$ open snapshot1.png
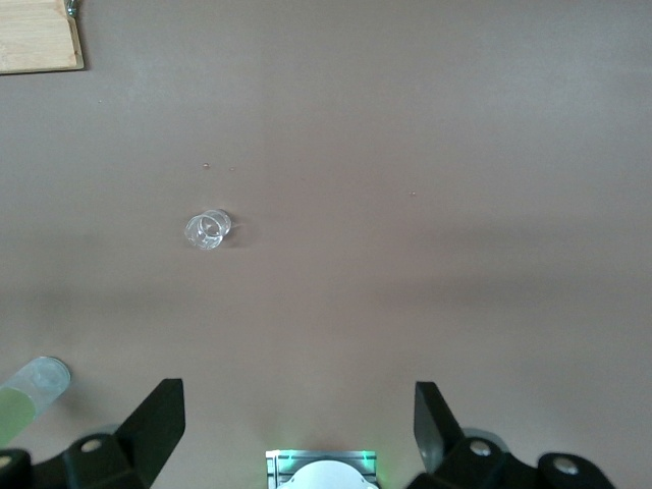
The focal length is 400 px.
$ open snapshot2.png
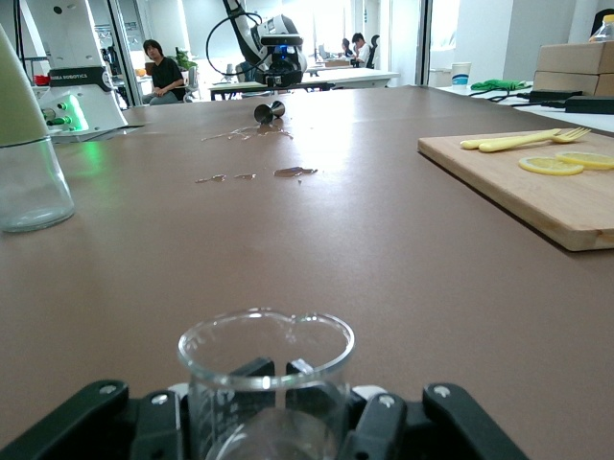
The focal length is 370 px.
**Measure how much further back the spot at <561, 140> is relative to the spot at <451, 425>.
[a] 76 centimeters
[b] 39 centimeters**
b

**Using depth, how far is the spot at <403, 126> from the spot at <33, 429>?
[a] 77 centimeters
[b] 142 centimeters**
a

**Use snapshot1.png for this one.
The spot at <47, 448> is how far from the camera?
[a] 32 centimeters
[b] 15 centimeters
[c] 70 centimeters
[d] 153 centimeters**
c

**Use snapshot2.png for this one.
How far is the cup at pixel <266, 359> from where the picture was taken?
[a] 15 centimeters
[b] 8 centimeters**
a

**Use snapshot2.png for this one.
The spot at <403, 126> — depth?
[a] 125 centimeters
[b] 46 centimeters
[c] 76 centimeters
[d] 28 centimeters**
c

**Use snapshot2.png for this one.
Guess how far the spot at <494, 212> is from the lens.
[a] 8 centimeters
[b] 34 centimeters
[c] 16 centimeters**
b

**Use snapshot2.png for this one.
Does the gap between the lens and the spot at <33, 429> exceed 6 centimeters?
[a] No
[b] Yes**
b

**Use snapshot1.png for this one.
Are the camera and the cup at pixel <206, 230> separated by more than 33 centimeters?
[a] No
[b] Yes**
b

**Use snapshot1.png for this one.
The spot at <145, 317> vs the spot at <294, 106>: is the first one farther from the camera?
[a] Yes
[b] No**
a

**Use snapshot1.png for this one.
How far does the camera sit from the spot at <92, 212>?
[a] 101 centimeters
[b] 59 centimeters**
b

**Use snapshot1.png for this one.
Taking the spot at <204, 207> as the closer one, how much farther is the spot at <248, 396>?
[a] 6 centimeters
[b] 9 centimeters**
b

